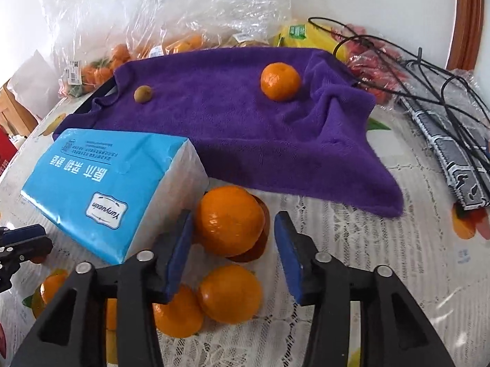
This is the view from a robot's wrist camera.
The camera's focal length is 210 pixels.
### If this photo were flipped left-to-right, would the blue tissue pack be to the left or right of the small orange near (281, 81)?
right

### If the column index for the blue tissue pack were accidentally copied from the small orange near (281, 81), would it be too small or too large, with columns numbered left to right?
too large

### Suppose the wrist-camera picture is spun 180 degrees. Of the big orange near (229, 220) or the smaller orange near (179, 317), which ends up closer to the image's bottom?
the big orange

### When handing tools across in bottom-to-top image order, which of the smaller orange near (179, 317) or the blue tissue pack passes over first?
the smaller orange

